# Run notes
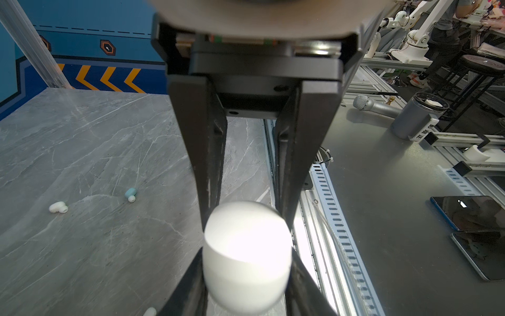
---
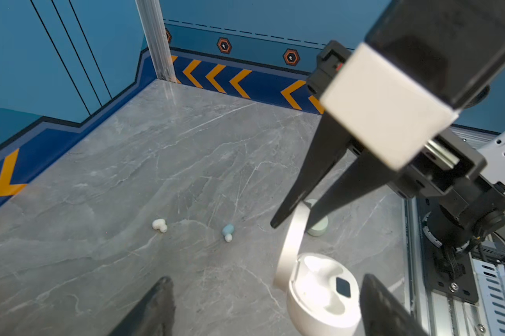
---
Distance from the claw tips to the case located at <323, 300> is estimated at 6.1cm.
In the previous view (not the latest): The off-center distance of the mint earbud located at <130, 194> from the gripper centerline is 22.3cm left.
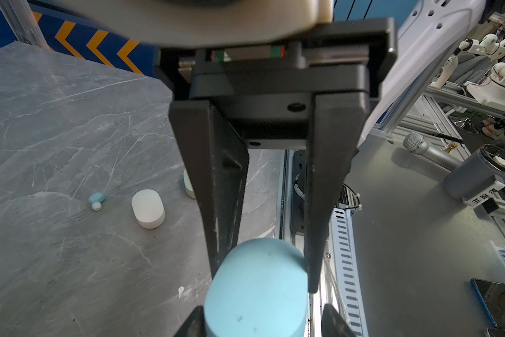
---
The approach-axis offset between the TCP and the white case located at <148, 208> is 22.7cm.
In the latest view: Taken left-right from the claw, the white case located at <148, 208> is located 17.1cm left.
